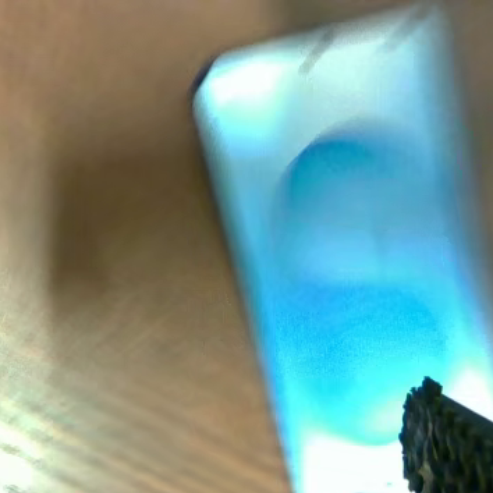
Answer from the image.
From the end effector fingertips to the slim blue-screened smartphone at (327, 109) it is 0.097 m.
